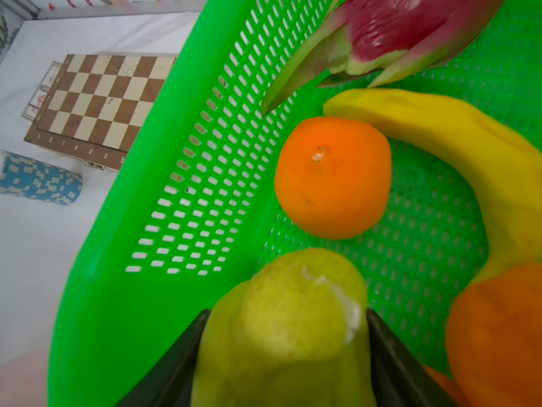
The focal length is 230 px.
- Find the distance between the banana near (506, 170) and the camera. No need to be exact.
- 12 cm
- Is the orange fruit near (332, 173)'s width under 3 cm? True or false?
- False
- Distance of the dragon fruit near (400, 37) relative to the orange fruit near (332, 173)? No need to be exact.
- 8 cm
